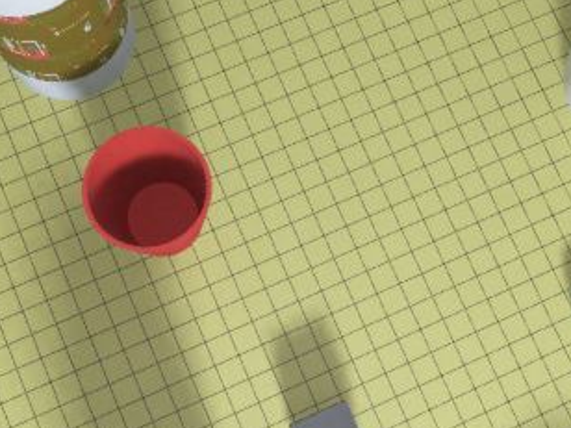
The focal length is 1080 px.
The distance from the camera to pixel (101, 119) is 0.726 metres.
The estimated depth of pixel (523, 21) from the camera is 0.742 metres.
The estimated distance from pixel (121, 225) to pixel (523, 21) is 0.310 metres.
